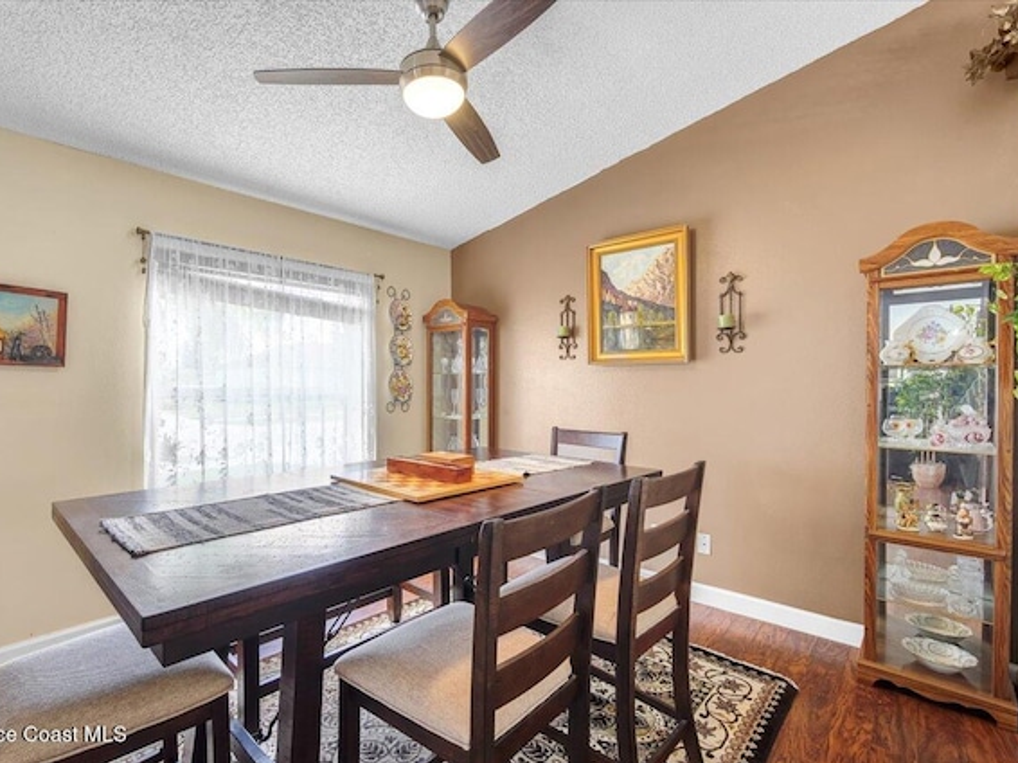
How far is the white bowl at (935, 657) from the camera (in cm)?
207.6
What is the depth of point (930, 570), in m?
2.170
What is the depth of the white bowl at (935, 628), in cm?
211.5
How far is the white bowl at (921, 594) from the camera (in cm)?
216.2
